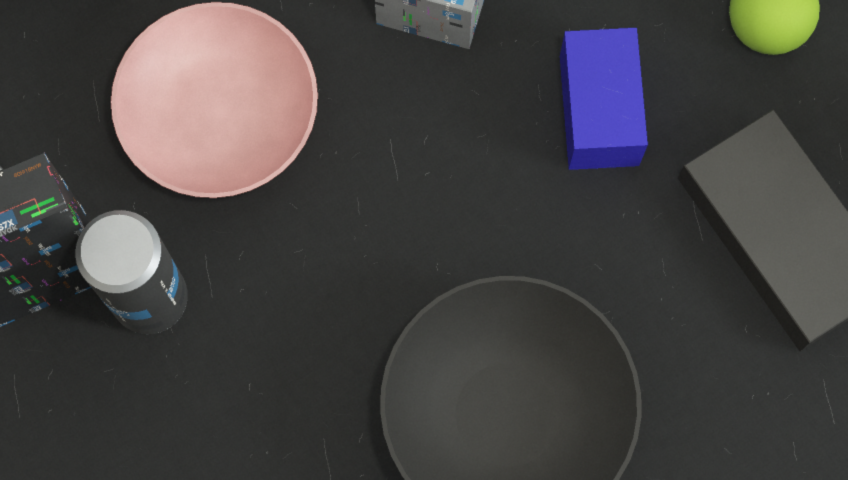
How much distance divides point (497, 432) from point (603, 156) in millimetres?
204

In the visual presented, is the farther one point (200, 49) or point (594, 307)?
point (200, 49)

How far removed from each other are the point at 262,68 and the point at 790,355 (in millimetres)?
421

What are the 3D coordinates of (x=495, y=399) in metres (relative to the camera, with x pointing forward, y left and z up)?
(1.179, -0.049, -0.108)

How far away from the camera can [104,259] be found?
106.9cm

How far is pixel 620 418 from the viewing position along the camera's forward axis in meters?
1.146

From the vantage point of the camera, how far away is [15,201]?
1.036 metres

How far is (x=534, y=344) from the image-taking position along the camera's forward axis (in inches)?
46.58

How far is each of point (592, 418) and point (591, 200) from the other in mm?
157

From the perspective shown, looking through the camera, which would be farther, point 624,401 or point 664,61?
point 664,61

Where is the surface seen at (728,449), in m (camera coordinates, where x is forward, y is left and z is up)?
(1.174, -0.206, -0.142)

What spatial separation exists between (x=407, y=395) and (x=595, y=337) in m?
0.131

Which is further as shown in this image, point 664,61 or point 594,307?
point 664,61

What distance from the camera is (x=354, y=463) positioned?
117.2 cm

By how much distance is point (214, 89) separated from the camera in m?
1.235

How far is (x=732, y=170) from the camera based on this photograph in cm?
119.0

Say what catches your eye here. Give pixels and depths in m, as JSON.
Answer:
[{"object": "bowl", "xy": [214, 99], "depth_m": 1.233}, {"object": "box", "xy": [777, 224], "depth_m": 1.180}]

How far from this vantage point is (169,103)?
123.3cm
